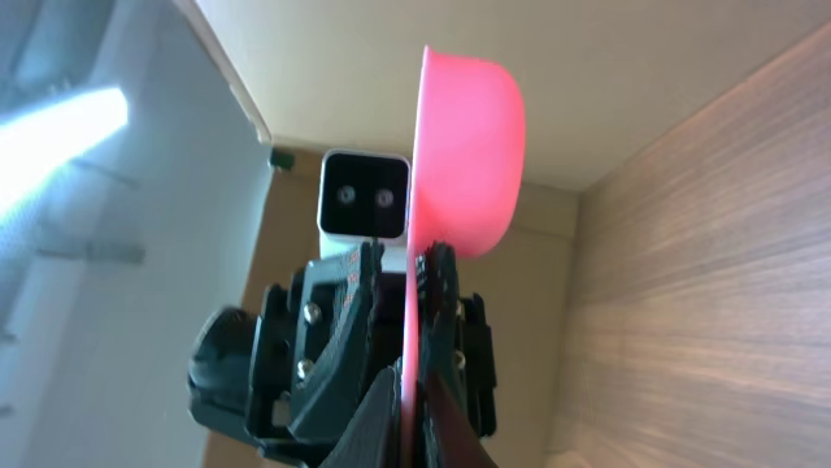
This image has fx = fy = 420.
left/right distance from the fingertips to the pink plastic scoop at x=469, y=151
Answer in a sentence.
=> The lateral move that lines the hand up with the pink plastic scoop at x=469, y=151 is 0.6 in to the right.
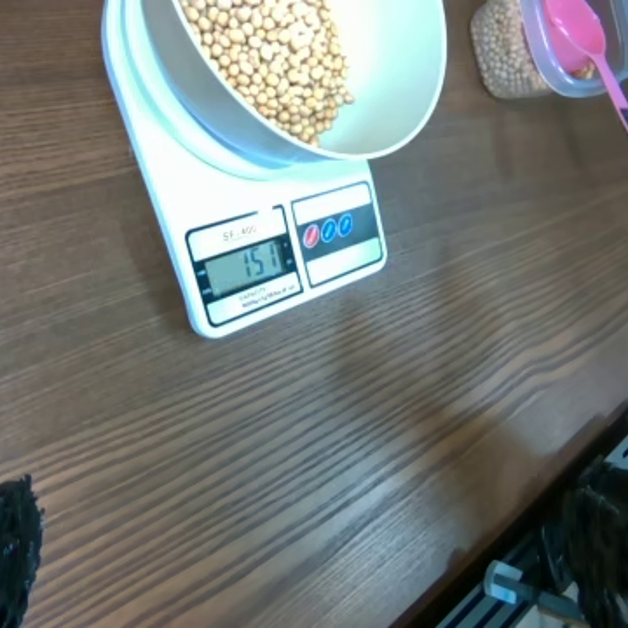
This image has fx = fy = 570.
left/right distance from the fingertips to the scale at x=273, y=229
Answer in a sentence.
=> The lateral move that lines the hand up with the scale at x=273, y=229 is 1.0 in to the left.
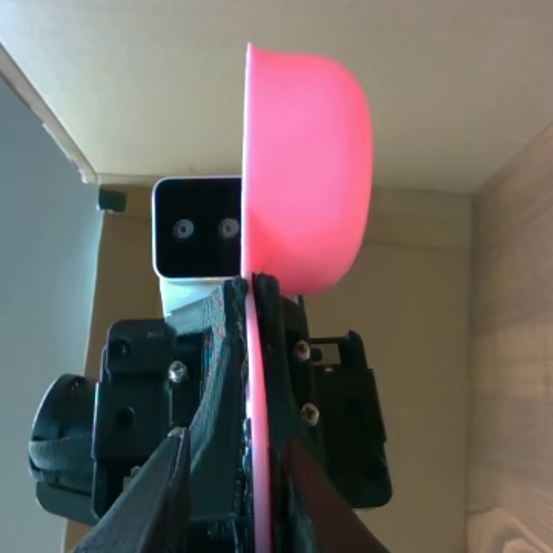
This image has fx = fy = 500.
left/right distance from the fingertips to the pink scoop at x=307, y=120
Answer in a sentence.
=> The lateral move that lines the hand up with the pink scoop at x=307, y=120 is 0.7 in to the right.
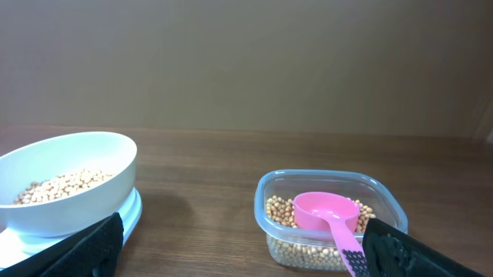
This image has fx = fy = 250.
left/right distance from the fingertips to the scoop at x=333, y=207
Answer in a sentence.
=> The lateral move that lines the hand up with the scoop at x=333, y=207 is 4.4 in to the right.
